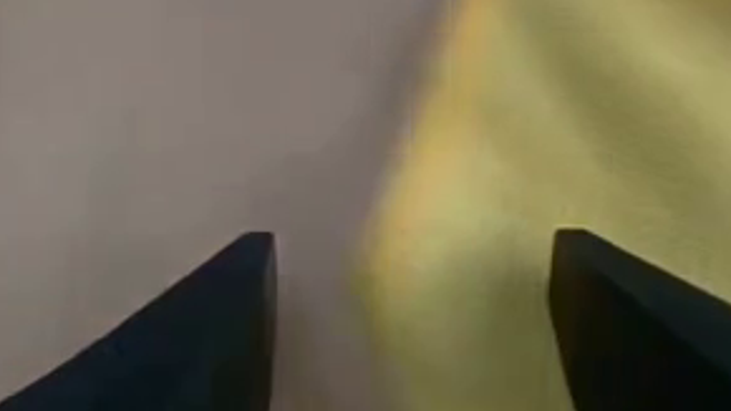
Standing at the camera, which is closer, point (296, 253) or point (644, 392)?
point (644, 392)

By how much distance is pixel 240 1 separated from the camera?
0.14 meters

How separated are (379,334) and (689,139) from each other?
54 mm

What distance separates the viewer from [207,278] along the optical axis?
8.9 centimetres

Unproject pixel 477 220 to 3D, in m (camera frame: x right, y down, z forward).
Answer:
(0.016, 0.002, 0.119)

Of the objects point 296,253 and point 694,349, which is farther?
point 296,253

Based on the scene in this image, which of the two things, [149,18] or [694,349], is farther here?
[149,18]

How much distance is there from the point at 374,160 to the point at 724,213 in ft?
0.17

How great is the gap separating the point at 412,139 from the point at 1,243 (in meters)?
0.06

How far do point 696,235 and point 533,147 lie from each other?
2.6 cm

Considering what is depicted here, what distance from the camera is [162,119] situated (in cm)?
12.8

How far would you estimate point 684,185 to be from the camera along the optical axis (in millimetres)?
120

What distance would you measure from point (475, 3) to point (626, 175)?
0.04m

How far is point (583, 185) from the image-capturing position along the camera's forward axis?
0.395 feet

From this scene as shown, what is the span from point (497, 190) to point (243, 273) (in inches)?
1.80

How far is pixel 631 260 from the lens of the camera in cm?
9.6

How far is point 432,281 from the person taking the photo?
117 mm

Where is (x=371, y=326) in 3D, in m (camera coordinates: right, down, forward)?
(0.001, 0.016, 0.115)

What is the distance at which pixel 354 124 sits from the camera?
0.413 feet

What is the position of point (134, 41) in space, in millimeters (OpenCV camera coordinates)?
(-39, -27, 133)

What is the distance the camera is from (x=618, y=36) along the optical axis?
0.422 feet
